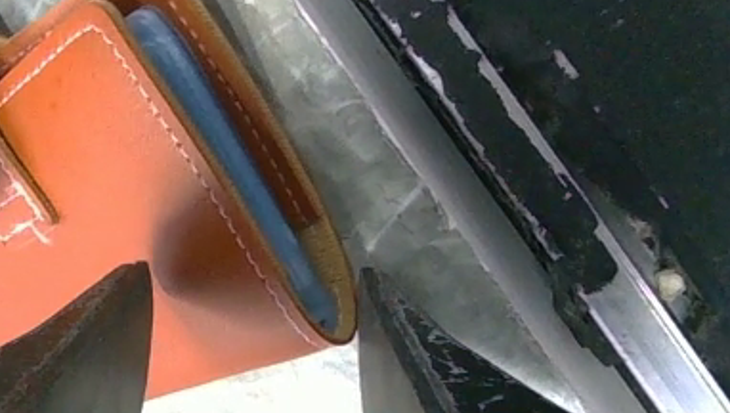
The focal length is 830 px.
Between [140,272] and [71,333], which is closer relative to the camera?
[71,333]

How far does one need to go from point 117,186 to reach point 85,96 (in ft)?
0.06

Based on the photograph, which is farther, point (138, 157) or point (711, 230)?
point (138, 157)

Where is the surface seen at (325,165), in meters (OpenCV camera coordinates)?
(-0.008, -0.008, 0.151)

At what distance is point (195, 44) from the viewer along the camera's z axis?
0.14 metres

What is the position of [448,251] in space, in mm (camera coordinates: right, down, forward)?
(14, 8, 145)

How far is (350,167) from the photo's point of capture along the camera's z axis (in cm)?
14.8

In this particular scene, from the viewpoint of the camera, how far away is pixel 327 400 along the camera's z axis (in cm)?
16.8

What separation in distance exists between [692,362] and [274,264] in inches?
2.65

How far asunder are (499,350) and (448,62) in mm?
51

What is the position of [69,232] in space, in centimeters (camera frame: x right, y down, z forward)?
(-5.7, 0.5, 15.6)

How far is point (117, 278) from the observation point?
5.18 inches

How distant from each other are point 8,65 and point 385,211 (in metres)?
0.08

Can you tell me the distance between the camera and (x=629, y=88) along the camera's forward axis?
12.1cm

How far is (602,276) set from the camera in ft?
0.43

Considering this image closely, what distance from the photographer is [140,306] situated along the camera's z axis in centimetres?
13.7

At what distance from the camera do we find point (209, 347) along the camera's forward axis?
0.15 meters

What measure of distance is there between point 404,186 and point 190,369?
0.182ft

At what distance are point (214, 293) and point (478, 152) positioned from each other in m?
0.05

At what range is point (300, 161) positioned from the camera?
0.15 metres
